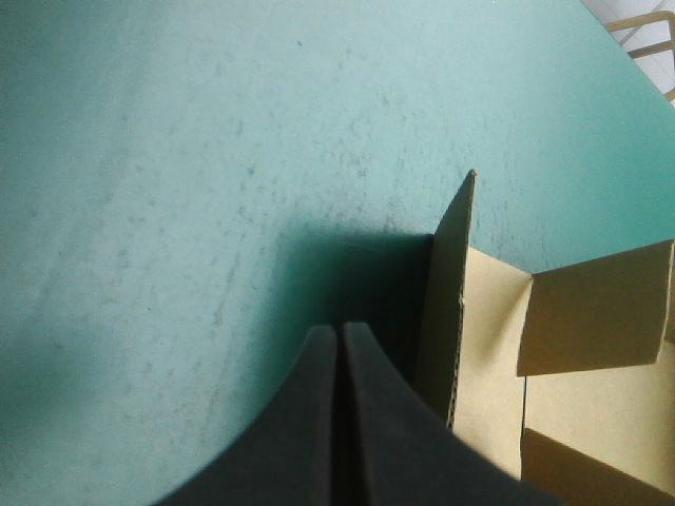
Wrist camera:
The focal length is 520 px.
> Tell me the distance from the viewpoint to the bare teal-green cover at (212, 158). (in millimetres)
Roughly 250 mm.
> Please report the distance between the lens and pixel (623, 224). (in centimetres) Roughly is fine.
The camera is 50 cm from pixel (623, 224).
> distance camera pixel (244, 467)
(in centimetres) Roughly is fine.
It's about 7 cm away.
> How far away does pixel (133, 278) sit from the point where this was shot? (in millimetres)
Approximately 219 mm.
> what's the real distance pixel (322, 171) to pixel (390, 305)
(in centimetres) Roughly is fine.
Around 9 cm.
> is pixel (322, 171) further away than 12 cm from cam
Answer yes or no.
Yes.
